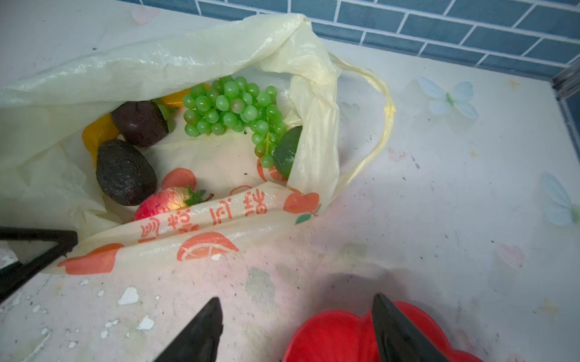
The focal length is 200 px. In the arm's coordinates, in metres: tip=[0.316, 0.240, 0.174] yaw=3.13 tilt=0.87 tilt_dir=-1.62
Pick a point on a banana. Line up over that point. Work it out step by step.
Banana: at (101, 132)
Where the gripper would land: (286, 289)
Error right in the image ≈ -0.246 m
Error up in the image ≈ 0.172 m
Image right, in the arm's axes = (cos(yaw), sin(yaw)) = (cos(3.13), sin(3.13)) = (-1.000, 0.012)
Image up, in the arm's axes = (-sin(yaw), cos(yaw)) = (-0.012, -1.000)
Move = error right × image right + error up × image up = -0.246 × (-1.000, 0.012) + 0.172 × (-0.012, -1.000) = (0.244, -0.175) m
Goal = tip + move = (0.316, 0.240) + (0.244, -0.175) = (0.560, 0.065) m
Distance to move = √(0.244² + (-0.175)²) = 0.300 m
Lined up to begin with (within 0.02 m)? 0.300 ≥ 0.02, so no
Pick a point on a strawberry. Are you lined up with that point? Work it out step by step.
Strawberry: at (163, 201)
Where the gripper would land: (286, 289)
Error right in the image ≈ -0.136 m
Error up in the image ≈ 0.081 m
Image right, in the arm's axes = (cos(yaw), sin(yaw)) = (cos(3.13), sin(3.13)) = (-1.000, 0.012)
Image up, in the arm's axes = (-sin(yaw), cos(yaw)) = (-0.012, -1.000)
Move = error right × image right + error up × image up = -0.136 × (-1.000, 0.012) + 0.081 × (-0.012, -1.000) = (0.135, -0.083) m
Goal = tip + move = (0.316, 0.240) + (0.135, -0.083) = (0.451, 0.157) m
Distance to move = √(0.135² + (-0.083)²) = 0.158 m
Lined up (within 0.02 m)? 0.158 ≥ 0.02, so no
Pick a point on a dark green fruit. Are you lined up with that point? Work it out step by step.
Dark green fruit: at (287, 151)
Where the gripper would land: (286, 289)
Error right in the image ≈ -0.003 m
Error up in the image ≈ 0.149 m
Image right, in the arm's axes = (cos(yaw), sin(yaw)) = (cos(3.13), sin(3.13)) = (-1.000, 0.012)
Image up, in the arm's axes = (-sin(yaw), cos(yaw)) = (-0.012, -1.000)
Move = error right × image right + error up × image up = -0.003 × (-1.000, 0.012) + 0.149 × (-0.012, -1.000) = (0.001, -0.149) m
Goal = tip + move = (0.316, 0.240) + (0.001, -0.149) = (0.317, 0.091) m
Distance to move = √(0.001² + (-0.149)²) = 0.149 m
Lined up (within 0.02 m)? 0.149 ≥ 0.02, so no
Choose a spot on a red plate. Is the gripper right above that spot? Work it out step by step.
Red plate: at (338, 342)
Where the gripper would land: (286, 289)
Error right in the image ≈ 0.054 m
Error up in the image ≈ -0.043 m
Image right, in the arm's axes = (cos(yaw), sin(yaw)) = (cos(3.13), sin(3.13)) = (-1.000, 0.012)
Image up, in the arm's axes = (-sin(yaw), cos(yaw)) = (-0.012, -1.000)
Move = error right × image right + error up × image up = 0.054 × (-1.000, 0.012) + (-0.043) × (-0.012, -1.000) = (-0.053, 0.044) m
Goal = tip + move = (0.316, 0.240) + (-0.053, 0.044) = (0.263, 0.284) m
Distance to move = √((-0.053)² + 0.044²) = 0.069 m
Lined up (within 0.02 m)? 0.069 ≥ 0.02, so no
